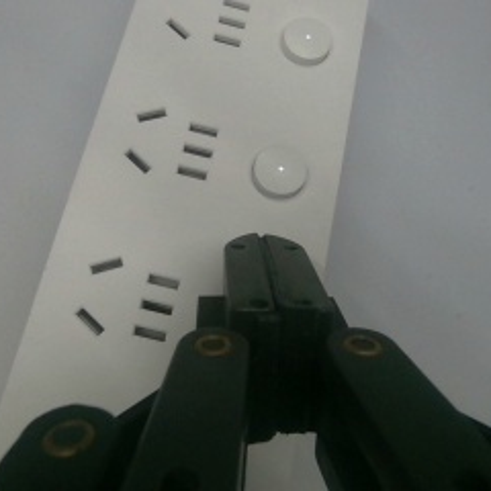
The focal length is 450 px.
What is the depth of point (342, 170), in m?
0.159
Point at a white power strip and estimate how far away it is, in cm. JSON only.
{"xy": [211, 160], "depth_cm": 12.2}
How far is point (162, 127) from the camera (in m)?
0.123
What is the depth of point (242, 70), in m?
0.131
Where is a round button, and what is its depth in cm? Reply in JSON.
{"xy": [305, 39], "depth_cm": 13.4}
